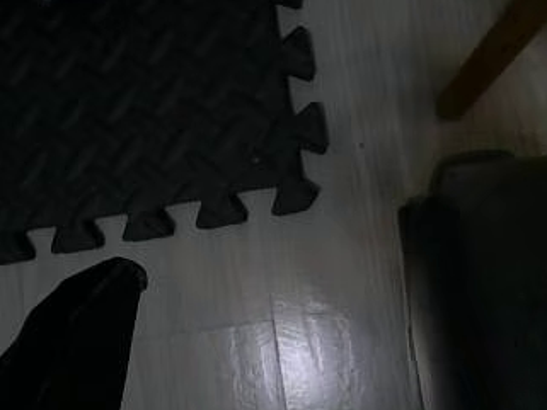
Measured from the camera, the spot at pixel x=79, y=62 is 49.2 centimeters away.
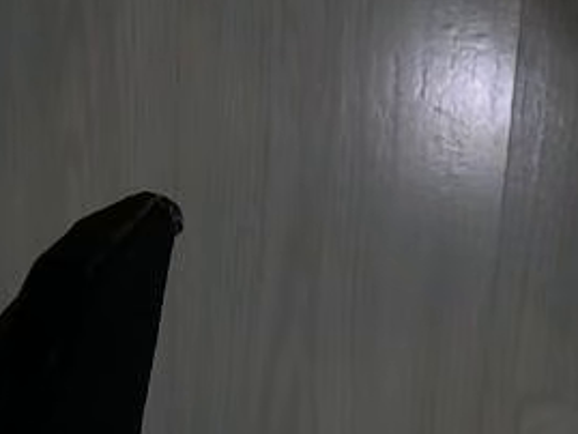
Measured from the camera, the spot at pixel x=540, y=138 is 46.5 centimeters away.
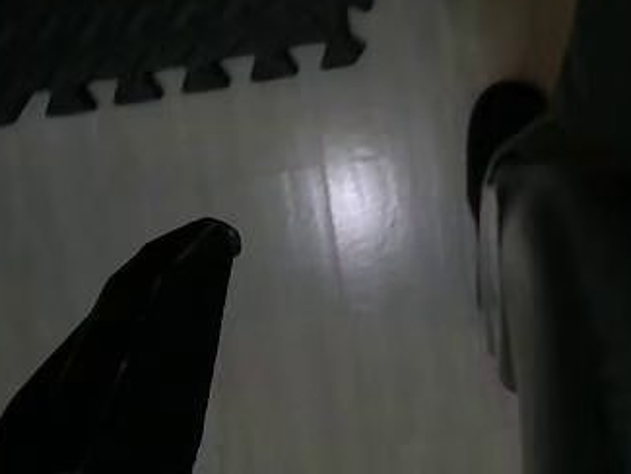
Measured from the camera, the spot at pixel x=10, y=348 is 68.0 centimeters away.
